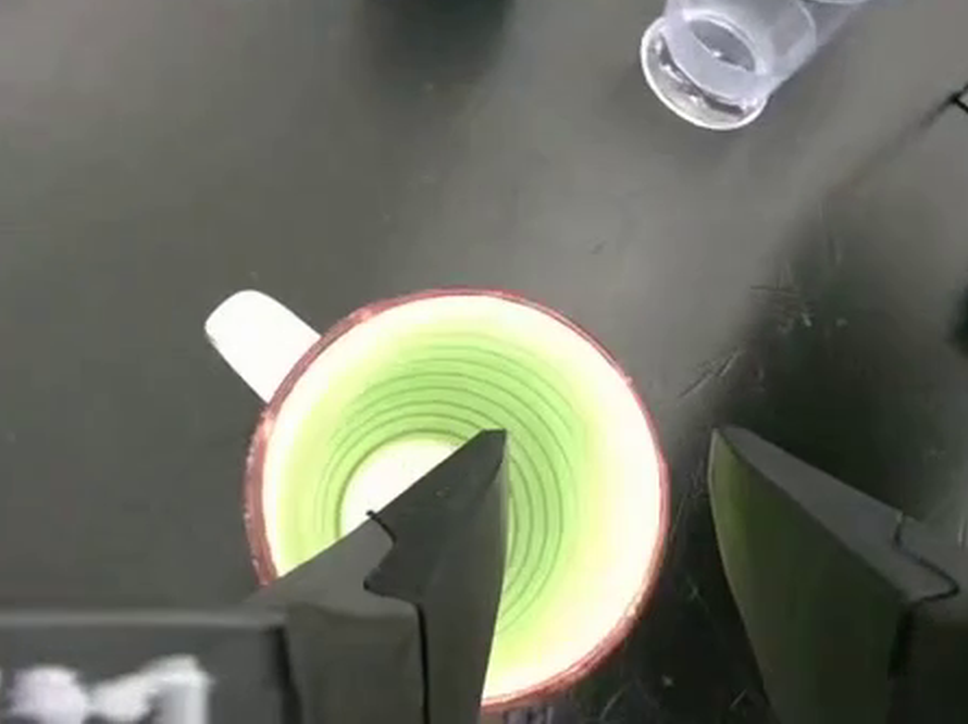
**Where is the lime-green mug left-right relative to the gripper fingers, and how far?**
3.3 cm to the left

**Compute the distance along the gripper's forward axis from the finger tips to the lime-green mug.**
5.8 cm

